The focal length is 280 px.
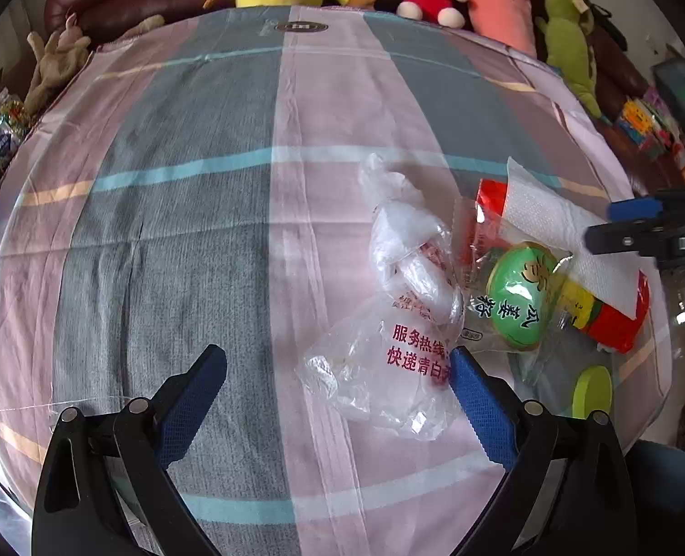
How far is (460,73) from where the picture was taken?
0.932 feet

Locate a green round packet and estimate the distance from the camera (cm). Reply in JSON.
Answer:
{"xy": [517, 295], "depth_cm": 11.6}

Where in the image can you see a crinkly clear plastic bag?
[388,382]

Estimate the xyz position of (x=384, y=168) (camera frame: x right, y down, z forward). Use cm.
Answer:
(3.0, -7.6, 18.2)

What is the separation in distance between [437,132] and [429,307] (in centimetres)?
17.5

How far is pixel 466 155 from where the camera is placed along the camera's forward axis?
0.675ft

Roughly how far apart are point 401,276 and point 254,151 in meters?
0.135

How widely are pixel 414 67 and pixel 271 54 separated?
0.569 feet

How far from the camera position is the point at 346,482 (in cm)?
10.9

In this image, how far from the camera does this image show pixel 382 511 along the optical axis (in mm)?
105

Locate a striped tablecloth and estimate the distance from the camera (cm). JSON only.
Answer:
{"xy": [183, 205], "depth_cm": 15.4}

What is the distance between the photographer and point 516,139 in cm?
23.7

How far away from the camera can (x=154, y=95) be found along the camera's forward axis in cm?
19.7

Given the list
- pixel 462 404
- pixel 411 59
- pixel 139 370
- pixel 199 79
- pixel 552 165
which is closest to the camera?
pixel 462 404

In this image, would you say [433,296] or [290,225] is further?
[290,225]

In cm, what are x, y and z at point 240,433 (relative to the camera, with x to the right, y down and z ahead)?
(-4.8, 7.4, 11.2)

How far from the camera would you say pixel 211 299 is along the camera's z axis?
135 mm

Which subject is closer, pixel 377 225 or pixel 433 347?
pixel 433 347

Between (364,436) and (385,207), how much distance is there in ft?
0.365

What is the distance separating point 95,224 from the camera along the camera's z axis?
0.140 m
